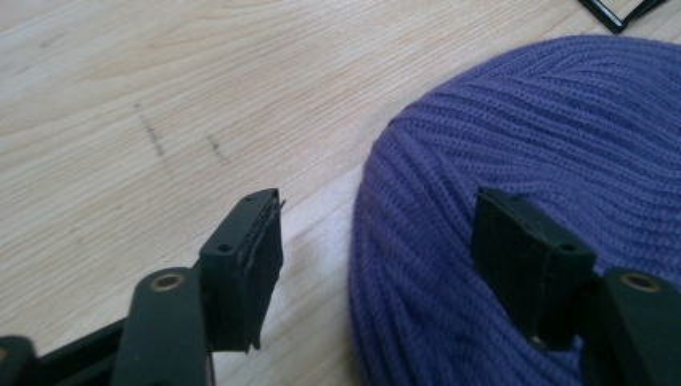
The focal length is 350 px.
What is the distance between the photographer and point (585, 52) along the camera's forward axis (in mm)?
150

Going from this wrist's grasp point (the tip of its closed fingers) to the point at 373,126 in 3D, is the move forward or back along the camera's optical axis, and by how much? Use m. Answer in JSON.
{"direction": "forward", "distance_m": 0.037}

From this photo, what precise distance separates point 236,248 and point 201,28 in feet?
0.454

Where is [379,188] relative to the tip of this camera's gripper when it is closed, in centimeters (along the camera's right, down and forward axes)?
(0.4, -0.9, 0.5)

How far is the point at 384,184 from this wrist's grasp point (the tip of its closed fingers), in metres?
0.013

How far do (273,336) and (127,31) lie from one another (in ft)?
0.508

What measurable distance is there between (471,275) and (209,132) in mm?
117

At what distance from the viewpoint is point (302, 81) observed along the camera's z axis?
6.16 inches

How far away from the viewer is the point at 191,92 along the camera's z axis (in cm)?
15.5

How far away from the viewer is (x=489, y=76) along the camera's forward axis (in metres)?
0.144

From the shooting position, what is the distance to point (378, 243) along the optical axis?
110mm

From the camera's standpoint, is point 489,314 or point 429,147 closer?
point 489,314

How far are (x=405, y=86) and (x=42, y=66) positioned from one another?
0.543ft

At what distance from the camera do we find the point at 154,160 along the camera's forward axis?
14.5 centimetres

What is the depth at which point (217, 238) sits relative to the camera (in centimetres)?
7.4

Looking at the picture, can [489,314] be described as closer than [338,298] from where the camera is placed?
Yes

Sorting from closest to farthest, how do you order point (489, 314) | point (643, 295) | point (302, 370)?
point (643, 295) → point (489, 314) → point (302, 370)

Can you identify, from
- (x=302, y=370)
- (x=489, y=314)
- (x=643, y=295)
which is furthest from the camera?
(x=302, y=370)

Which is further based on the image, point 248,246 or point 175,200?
point 175,200

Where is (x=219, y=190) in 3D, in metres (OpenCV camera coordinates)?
(-0.049, -0.001, 0.141)

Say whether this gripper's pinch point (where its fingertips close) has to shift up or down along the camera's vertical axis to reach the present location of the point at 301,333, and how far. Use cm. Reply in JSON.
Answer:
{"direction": "down", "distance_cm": 4.3}

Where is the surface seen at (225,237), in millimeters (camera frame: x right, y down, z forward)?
(-25, 9, 75)

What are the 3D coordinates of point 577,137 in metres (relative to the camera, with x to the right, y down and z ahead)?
(0.088, -0.021, 0.129)

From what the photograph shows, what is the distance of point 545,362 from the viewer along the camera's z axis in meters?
0.091

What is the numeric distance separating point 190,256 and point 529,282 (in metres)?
0.115

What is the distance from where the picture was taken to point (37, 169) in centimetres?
14.4

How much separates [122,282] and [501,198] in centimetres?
13.4
